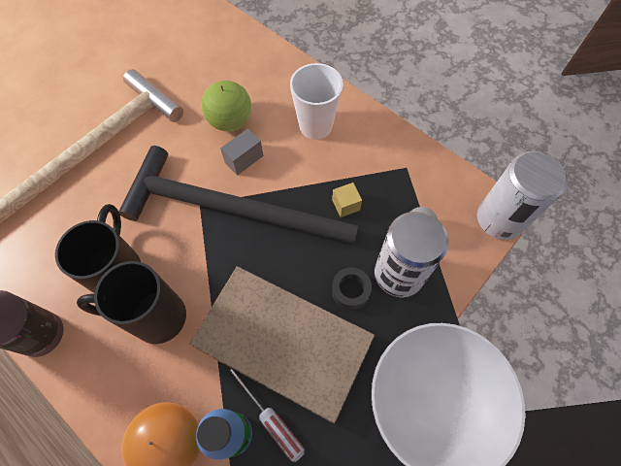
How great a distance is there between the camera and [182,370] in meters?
0.555

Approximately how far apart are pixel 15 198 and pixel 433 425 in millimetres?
615

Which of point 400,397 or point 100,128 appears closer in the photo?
point 400,397

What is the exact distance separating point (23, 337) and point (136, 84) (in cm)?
40.0

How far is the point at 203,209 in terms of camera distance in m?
0.643

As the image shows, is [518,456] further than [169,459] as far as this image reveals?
Yes

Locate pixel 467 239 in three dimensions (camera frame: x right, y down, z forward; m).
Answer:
(0.214, 0.009, 0.624)

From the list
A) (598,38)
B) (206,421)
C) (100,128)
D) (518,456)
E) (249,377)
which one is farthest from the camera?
(598,38)

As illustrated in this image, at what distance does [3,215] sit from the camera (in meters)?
0.622

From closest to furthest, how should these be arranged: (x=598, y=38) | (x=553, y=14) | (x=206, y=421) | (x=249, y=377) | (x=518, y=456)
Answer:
(x=206, y=421) < (x=249, y=377) < (x=518, y=456) < (x=598, y=38) < (x=553, y=14)

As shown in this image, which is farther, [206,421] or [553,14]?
[553,14]

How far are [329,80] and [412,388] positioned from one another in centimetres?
42.3

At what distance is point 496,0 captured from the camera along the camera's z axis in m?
1.997

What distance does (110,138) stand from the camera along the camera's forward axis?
68.2 centimetres

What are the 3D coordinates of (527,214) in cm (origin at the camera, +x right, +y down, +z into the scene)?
(25.9, -2.3, 54.6)

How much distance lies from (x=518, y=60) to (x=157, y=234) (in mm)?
1764

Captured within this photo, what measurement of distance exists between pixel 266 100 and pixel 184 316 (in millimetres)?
358

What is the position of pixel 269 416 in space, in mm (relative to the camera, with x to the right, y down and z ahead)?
(-47, 206, 516)

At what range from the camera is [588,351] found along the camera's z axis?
138.6 cm

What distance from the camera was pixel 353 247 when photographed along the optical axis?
619 mm

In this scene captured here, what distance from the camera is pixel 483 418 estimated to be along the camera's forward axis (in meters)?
0.519

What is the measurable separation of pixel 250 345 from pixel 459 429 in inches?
10.18

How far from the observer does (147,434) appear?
458 mm
